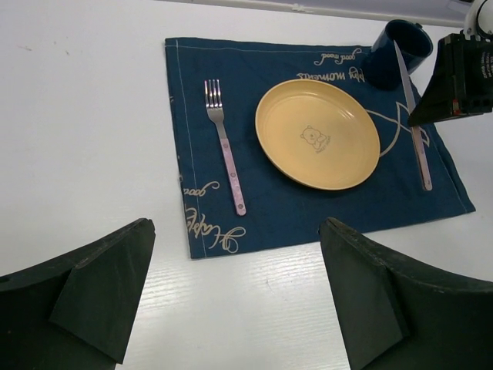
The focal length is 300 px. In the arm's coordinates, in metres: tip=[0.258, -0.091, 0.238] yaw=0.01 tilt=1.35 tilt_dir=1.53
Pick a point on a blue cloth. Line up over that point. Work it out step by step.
Blue cloth: at (286, 211)
Where the gripper would land: (205, 289)
Offset right in the image ≈ 0.105 m
Offset up in the image ≈ 0.104 m
Image right, in the arm's axes = (cos(yaw), sin(yaw)) = (cos(0.01), sin(0.01)) = (1.000, 0.010)
Image up, in the arm's axes = (-sin(yaw), cos(yaw)) = (-0.010, 1.000)
Move = offset right × image right + offset up × image up = 0.105 × (1.000, 0.010) + 0.104 × (-0.010, 1.000) = (0.104, 0.105) m
New position = tip + move = (0.258, -0.091) + (0.104, 0.105) = (0.362, 0.014) m
Length of the move = √(0.104² + 0.105²) = 0.148 m
Lined up before moving (within 0.02 m)? 0.148 ≥ 0.02, so no
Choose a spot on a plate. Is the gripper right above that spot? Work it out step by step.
Plate: at (317, 134)
Where the gripper would land: (205, 289)
Offset right in the image ≈ 0.162 m
Offset up in the image ≈ 0.235 m
Image right, in the arm's axes = (cos(yaw), sin(yaw)) = (cos(0.01), sin(0.01)) = (1.000, 0.010)
Image up, in the arm's axes = (-sin(yaw), cos(yaw)) = (-0.010, 1.000)
Move = offset right × image right + offset up × image up = 0.162 × (1.000, 0.010) + 0.235 × (-0.010, 1.000) = (0.160, 0.237) m
New position = tip + move = (0.258, -0.091) + (0.160, 0.237) = (0.418, 0.146) m
Length of the move = √(0.160² + 0.237²) = 0.286 m
Lined up (within 0.02 m)? 0.286 ≥ 0.02, so no
